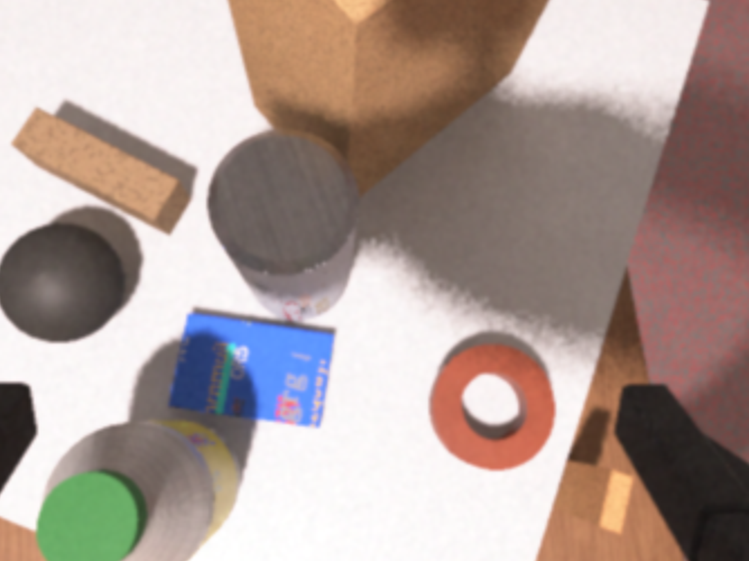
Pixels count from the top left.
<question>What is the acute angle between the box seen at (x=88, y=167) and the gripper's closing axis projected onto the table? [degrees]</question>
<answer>27</answer>
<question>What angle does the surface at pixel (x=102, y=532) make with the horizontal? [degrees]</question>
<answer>0</answer>
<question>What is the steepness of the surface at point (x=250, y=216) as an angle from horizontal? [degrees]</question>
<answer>0</answer>
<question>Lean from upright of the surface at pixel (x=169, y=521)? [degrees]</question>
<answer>31</answer>
